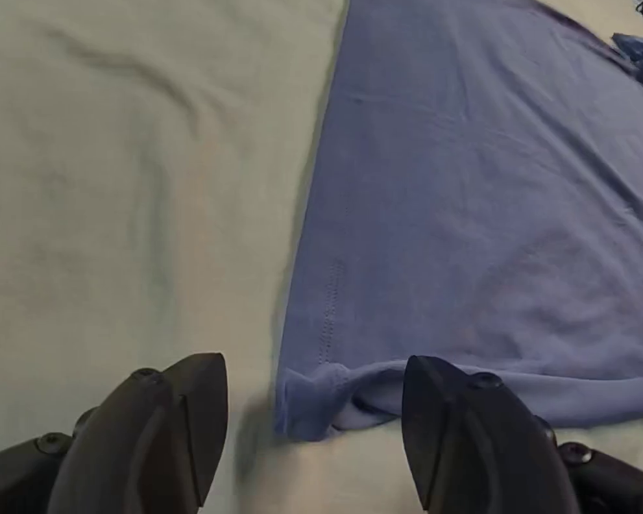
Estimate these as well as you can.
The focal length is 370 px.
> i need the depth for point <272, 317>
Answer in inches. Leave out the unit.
6.1
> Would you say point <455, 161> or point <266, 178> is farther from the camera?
point <455, 161>
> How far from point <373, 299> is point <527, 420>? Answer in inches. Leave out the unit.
3.9
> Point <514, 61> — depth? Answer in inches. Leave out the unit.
10.6
